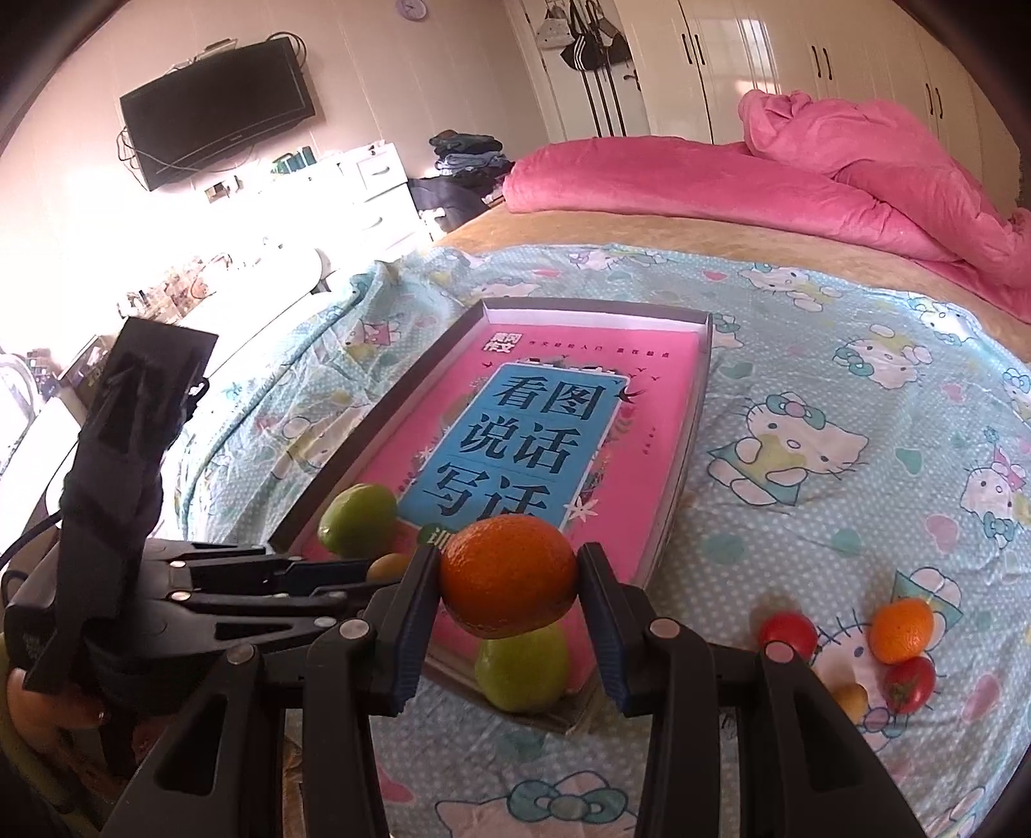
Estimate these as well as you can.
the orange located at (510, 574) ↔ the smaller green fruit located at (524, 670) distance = 61 mm
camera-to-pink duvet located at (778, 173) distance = 459 mm
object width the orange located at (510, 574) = 39 mm
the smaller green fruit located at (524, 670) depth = 135 mm
